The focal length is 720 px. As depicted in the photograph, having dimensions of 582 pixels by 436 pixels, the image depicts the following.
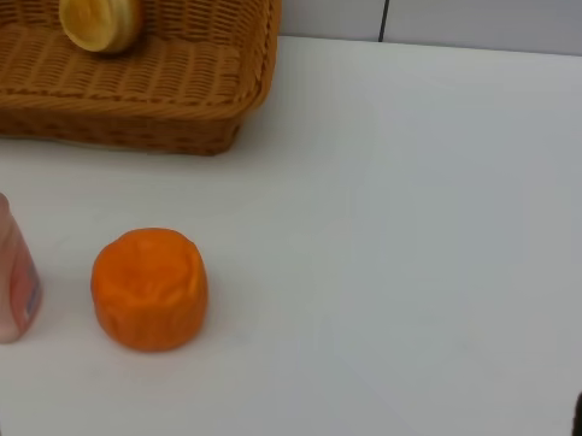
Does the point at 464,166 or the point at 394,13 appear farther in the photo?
the point at 394,13

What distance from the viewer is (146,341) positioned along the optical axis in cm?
40.6

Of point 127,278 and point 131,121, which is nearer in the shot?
point 127,278

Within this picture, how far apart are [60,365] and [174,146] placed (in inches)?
7.48

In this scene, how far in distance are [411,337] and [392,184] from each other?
0.441 feet

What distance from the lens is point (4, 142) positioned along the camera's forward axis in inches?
21.61

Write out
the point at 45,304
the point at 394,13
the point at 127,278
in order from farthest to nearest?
the point at 394,13 → the point at 45,304 → the point at 127,278

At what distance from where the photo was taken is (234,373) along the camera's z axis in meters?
0.414

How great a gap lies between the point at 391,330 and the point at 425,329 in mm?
21

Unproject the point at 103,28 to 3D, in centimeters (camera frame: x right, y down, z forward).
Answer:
(-15.0, -15.1, 58.2)

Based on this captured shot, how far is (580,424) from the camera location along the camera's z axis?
0.382 feet

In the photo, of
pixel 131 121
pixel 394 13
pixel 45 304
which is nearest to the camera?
pixel 45 304

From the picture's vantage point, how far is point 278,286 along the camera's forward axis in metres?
0.462

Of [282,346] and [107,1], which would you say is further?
[107,1]

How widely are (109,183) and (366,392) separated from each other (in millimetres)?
241

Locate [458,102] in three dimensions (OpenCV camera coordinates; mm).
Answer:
(135, -93, 601)

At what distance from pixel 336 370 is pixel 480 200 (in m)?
0.179

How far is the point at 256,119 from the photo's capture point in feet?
1.898

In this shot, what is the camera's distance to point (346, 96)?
23.77 inches

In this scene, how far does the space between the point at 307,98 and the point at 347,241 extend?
0.160m

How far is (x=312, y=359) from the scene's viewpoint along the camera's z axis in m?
0.424

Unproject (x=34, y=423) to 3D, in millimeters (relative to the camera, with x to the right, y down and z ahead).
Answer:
(-139, 112, 388)

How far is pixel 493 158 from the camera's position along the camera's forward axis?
1.821 feet
